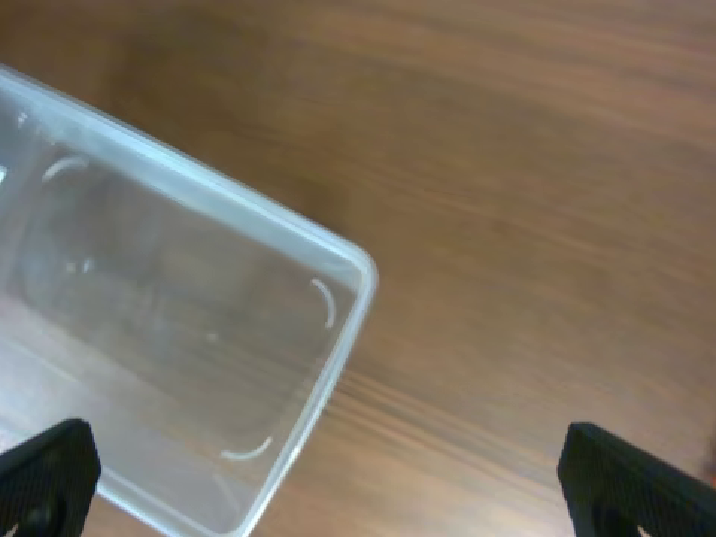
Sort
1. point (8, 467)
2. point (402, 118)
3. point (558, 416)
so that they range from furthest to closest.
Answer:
1. point (402, 118)
2. point (558, 416)
3. point (8, 467)

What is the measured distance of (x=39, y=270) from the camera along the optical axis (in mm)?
389

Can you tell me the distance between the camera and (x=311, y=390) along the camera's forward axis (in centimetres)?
36.6

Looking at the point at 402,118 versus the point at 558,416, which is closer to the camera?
the point at 558,416

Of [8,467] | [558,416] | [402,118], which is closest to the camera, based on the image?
[8,467]

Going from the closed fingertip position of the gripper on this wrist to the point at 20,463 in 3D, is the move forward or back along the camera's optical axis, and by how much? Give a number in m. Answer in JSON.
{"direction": "back", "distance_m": 0.025}

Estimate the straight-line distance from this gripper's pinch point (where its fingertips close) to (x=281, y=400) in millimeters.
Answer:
285

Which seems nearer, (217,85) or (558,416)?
(558,416)

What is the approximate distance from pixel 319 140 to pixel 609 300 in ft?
0.801

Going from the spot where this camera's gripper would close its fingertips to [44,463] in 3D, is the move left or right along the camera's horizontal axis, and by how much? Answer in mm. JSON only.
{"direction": "left", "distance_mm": 44}

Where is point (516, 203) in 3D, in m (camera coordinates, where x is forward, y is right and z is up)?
(0.367, 0.117, 0.048)

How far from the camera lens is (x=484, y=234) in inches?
14.45

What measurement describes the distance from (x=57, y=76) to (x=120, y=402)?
0.936ft

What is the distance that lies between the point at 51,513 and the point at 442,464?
0.316m

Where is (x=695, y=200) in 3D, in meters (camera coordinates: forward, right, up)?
(0.358, 0.239, 0.048)

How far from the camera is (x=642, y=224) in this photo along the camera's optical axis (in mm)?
359

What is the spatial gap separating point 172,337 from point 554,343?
0.289 meters

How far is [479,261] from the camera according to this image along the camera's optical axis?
366 mm

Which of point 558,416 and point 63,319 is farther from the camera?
point 63,319

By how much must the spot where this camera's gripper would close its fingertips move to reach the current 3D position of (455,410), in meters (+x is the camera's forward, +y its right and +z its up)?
(0.263, 0.077, -0.069)

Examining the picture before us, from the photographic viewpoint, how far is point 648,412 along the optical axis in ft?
1.145

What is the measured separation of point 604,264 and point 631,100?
0.404 ft

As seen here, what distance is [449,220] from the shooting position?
37.0 cm

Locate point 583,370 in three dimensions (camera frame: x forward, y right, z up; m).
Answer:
(0.354, 0.160, -0.072)

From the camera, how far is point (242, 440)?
367mm

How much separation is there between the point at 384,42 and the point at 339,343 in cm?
23.9

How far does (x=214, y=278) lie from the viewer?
14.87 inches
